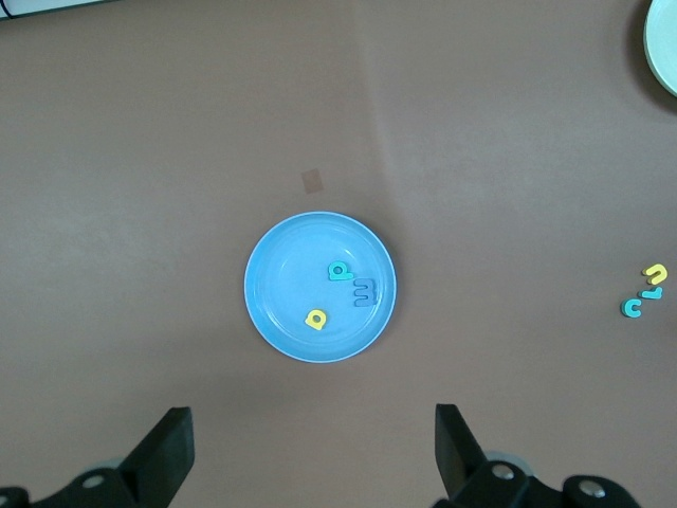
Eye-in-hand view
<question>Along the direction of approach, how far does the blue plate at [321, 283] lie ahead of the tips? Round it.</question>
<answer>approximately 39 cm</answer>
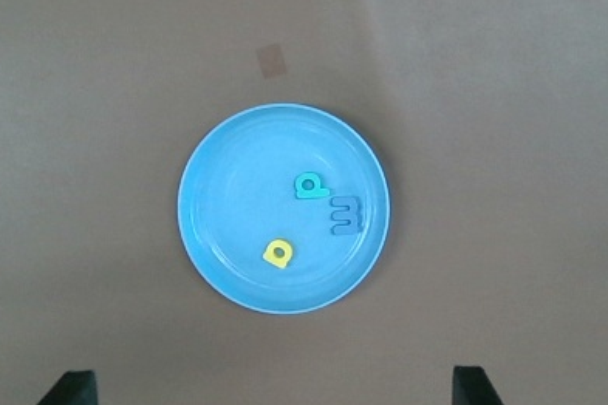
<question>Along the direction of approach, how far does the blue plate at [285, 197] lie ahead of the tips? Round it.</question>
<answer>approximately 41 cm</answer>
